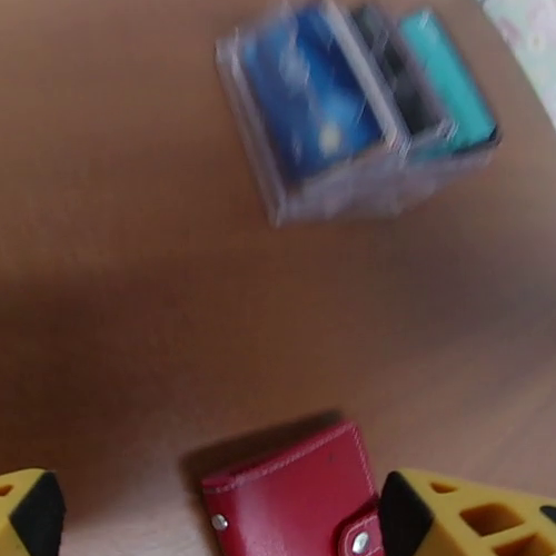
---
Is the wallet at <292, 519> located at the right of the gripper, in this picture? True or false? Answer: true
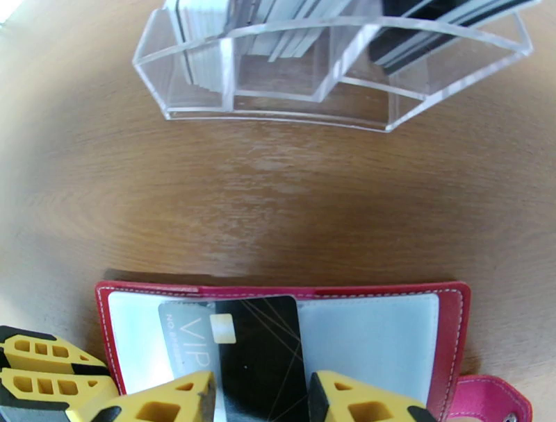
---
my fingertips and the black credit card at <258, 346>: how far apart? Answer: approximately 0.5 inches
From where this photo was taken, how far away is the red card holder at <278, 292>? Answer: approximately 4.2 inches
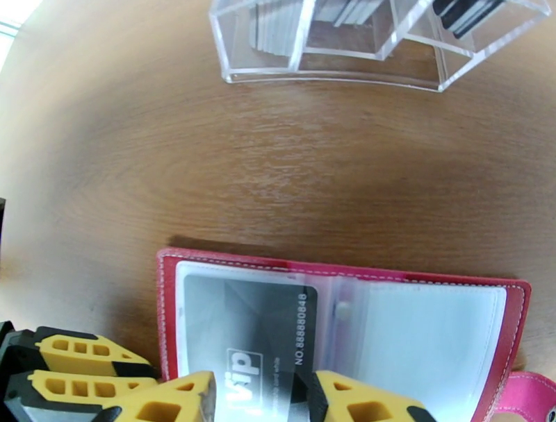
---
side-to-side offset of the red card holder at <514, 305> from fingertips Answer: 3.7 inches to the right
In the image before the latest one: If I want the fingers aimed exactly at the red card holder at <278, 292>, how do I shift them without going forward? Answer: 0.0 inches to the left / 0.6 inches up
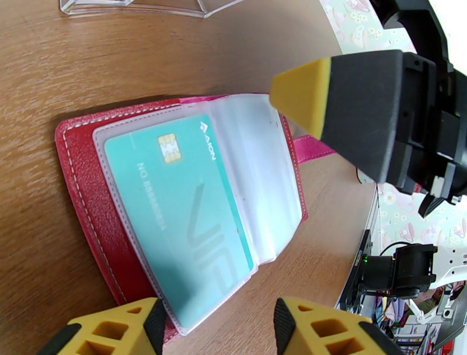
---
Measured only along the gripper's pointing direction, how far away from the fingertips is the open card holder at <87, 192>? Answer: approximately 0.3 inches
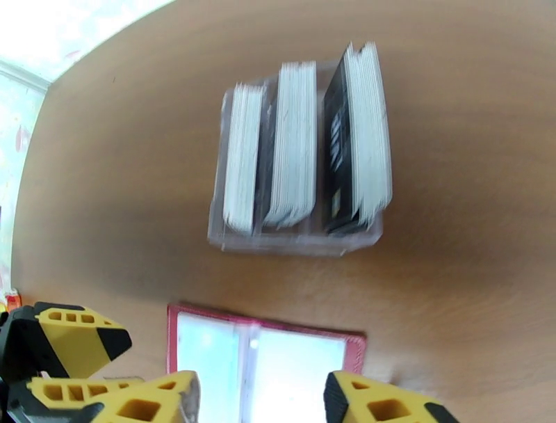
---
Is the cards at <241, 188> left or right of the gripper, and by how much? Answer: 0.8 inches to the left
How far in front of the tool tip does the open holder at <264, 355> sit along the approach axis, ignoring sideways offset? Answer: approximately 3.1 inches
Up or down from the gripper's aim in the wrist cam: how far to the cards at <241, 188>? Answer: 1.2 inches up
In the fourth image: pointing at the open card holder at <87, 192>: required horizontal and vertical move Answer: 1.9 inches to the left / 1.9 inches up
